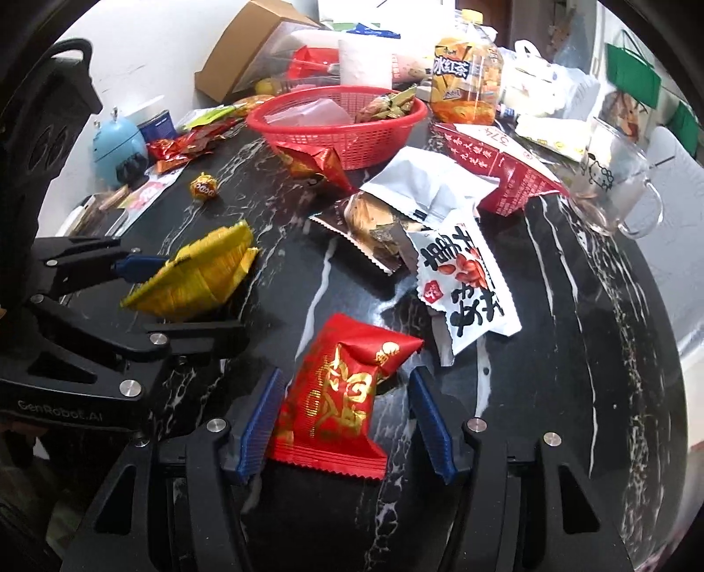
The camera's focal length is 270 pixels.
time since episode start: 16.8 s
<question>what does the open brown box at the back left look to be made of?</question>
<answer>It looks like cardboard.</answer>
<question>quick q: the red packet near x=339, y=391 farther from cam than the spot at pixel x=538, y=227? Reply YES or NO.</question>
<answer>NO.</answer>
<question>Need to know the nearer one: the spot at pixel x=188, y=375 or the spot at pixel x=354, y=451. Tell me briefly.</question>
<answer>Going with the spot at pixel x=354, y=451.</answer>
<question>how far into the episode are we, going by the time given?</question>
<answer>We're 16.8 s in.</answer>
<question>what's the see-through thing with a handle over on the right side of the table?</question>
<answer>It's a clear mug.</answer>
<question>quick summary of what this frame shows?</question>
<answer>Gripper jaws are around a red snack packet on a black marble-patterned table, with more snacks, a red basket, a drink bottle and a glass mug around it.</answer>
